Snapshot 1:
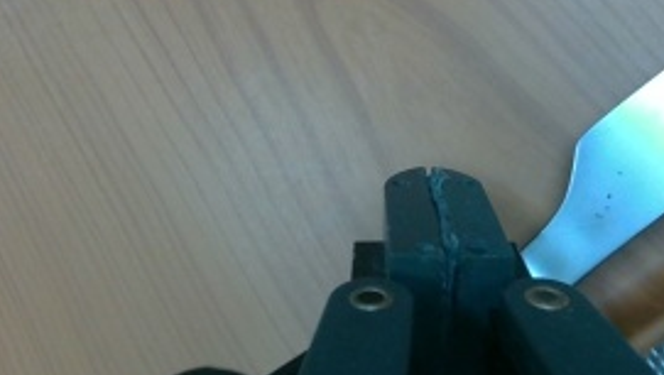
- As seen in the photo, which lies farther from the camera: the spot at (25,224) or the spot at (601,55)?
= spot at (25,224)
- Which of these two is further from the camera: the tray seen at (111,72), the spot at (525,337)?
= tray seen at (111,72)
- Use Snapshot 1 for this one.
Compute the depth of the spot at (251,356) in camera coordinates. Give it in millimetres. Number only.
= 121
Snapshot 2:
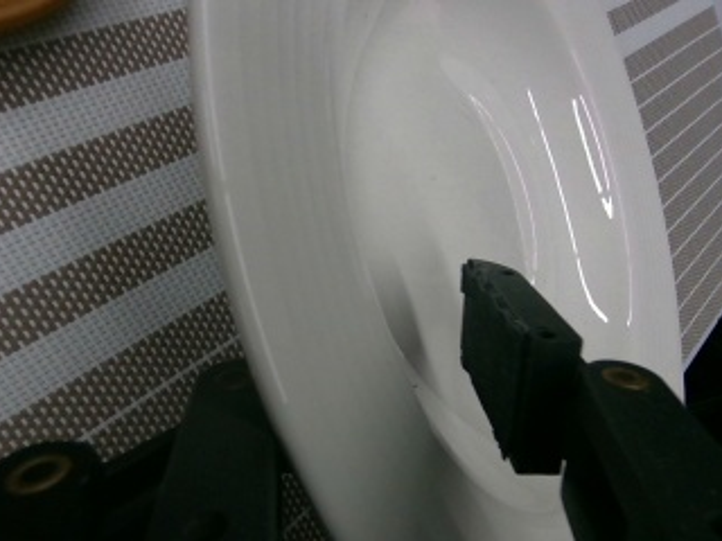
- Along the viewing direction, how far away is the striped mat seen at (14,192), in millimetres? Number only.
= 103
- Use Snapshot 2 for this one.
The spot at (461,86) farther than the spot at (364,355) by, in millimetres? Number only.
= 89
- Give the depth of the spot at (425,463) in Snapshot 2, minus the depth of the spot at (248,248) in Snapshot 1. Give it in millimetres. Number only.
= -52
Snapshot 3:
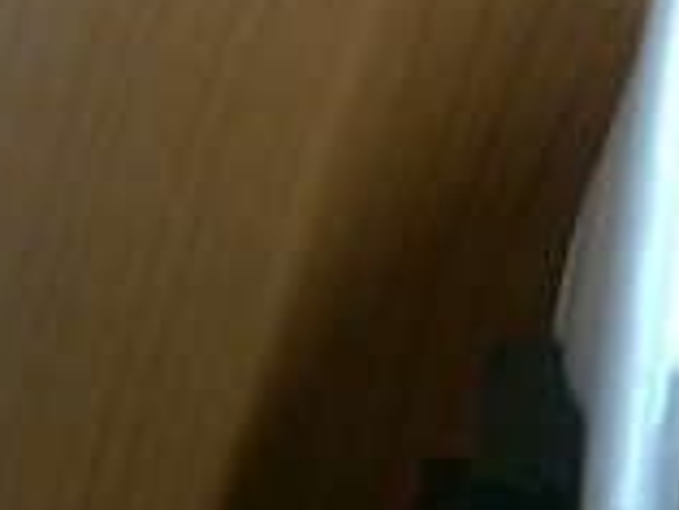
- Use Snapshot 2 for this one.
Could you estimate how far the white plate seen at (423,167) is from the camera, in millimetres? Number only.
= 146
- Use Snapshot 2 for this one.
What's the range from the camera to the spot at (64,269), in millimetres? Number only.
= 107
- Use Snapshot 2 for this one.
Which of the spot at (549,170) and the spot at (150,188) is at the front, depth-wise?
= spot at (150,188)
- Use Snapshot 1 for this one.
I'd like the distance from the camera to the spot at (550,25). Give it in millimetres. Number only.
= 112
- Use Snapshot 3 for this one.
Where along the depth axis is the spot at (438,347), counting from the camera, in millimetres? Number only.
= 138
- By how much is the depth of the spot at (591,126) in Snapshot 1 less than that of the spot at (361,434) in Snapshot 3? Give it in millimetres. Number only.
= 25
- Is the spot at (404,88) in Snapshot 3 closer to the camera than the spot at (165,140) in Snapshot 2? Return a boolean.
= False
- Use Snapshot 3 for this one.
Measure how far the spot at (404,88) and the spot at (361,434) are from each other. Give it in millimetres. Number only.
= 52
